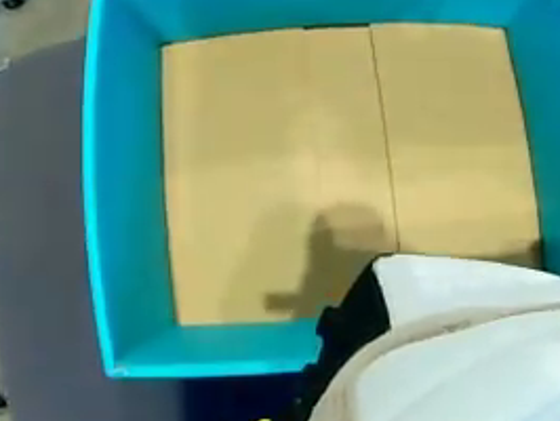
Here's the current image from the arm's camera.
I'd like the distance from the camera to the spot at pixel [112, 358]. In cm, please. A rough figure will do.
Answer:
27 centimetres.
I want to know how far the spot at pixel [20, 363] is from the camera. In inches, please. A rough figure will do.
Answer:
17 inches.
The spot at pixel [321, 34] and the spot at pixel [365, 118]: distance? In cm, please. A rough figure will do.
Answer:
10 centimetres.
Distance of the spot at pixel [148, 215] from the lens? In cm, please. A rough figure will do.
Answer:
37 centimetres.
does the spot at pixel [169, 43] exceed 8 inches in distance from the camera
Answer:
Yes.
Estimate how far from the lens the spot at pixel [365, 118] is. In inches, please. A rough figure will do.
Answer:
16 inches.
